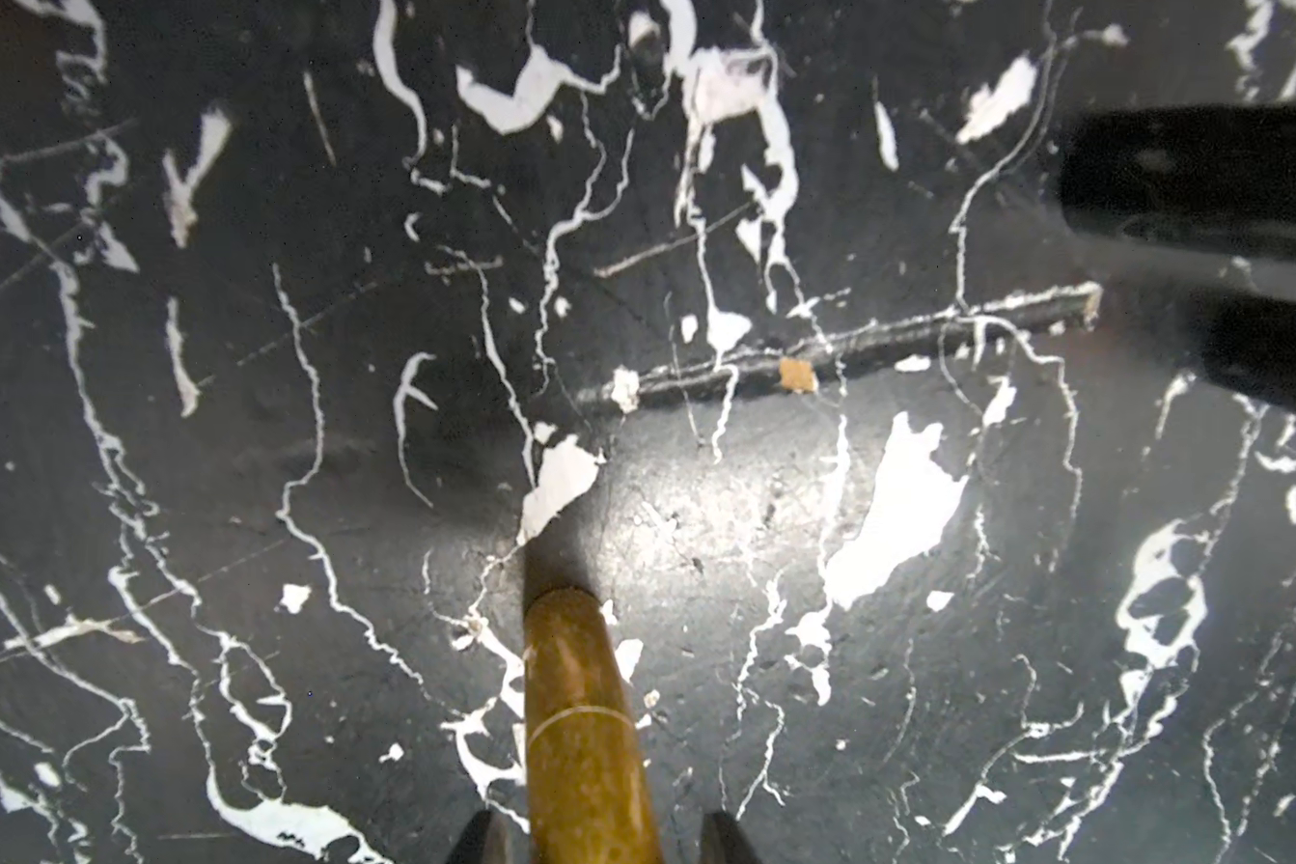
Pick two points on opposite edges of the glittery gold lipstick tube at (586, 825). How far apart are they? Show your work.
Physical span ~ 1.8 cm
Edges: (531, 831), (653, 818)
Span in the image = sqrt((653 - 531)**2 + (831 - 818)**2) = 123 px
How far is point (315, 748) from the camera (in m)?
0.14
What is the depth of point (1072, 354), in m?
0.13
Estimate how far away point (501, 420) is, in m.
0.12
